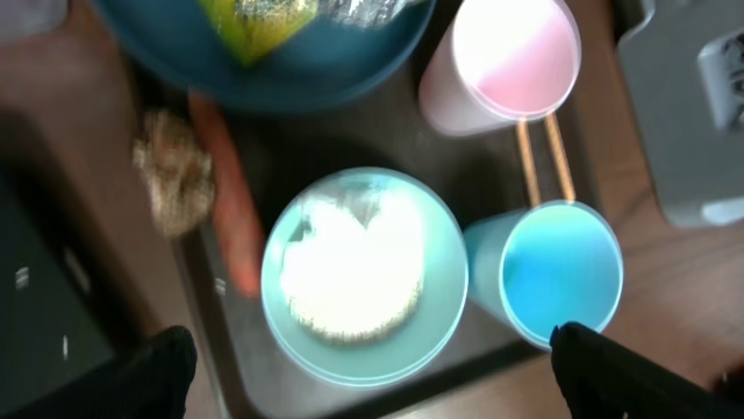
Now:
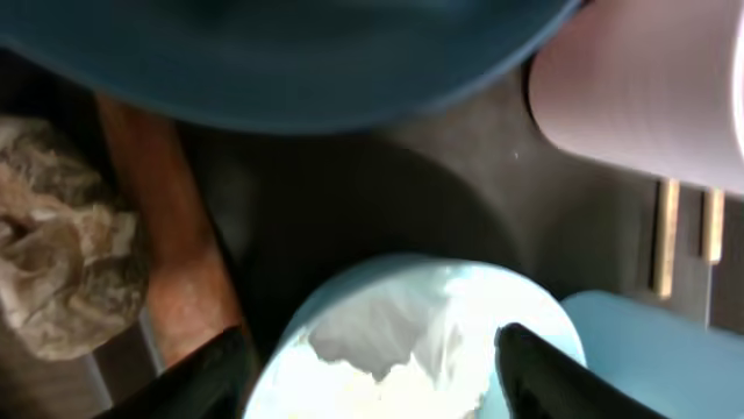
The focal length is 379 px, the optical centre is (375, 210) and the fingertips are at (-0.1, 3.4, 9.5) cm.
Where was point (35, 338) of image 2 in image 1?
[165, 216]
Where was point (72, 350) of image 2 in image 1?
[182, 222]
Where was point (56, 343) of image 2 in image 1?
[175, 219]
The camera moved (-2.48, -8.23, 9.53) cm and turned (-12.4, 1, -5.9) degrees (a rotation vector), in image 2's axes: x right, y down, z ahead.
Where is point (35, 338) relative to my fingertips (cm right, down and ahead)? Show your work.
Same point in image 1: (165, 216)
Lens distortion: small
Corrected for the turn = (165, 216) rotated by (12.4, -1, 5.9) degrees = (155, 110)
Disparity in y = 110 - 338 = -228 px
Pixels from centre = 110 - 210 = -100 px
Depth = (focal length × move down - pixels from centre × move ahead) / disparity = (379 × (-8.23) - (-100) × 9.53) / (-228) = (-3119.17 - (-953)) / (-228) = -2166.17 / (-228) = 9.5 cm
Right of the camera = (x - centre x) × depth / focal length = (35 - 375) × 9.5 / 379 = -8.5 cm
Down from the camera = (y - centre y) × depth / focal length = (338 - 210) × 9.5 / 379 = 3.2 cm
From the fingertips = (right, down, depth) - fingertips = (-8.5, 3.2, 9.5) - (-0.1, 3.4, 9.5) = (-8.4, -0.2, 0.0) cm
Would closing now pinch that exact spot? no
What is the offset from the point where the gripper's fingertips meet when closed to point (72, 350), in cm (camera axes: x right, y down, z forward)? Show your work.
Same point in image 1: (182, 222)
Lens distortion: small
Corrected for the turn = (182, 222) rotated by (12.4, -1, 5.9) degrees = (173, 118)
Disparity in y = 118 - 350 = -232 px
Pixels from centre = 118 - 210 = -92 px
Depth = (focal length × move down - pixels from centre × move ahead) / disparity = (379 × (-8.23) - (-92) × 9.53) / (-232) = (-3119.17 - (-876.76)) / (-232) = -2242.41 / (-232) = 9.7 cm
Right of the camera = (x - centre x) × depth / focal length = (72 - 375) × 9.7 / 379 = -7.8 cm
Down from the camera = (y - centre y) × depth / focal length = (350 - 210) × 9.7 / 379 = 3.6 cm
From the fingertips = (right, down, depth) - fingertips = (-7.8, 3.6, 9.7) - (-0.1, 3.4, 9.5) = (-7.7, 0.2, 0.2) cm
Would closing now pinch that exact spot? no
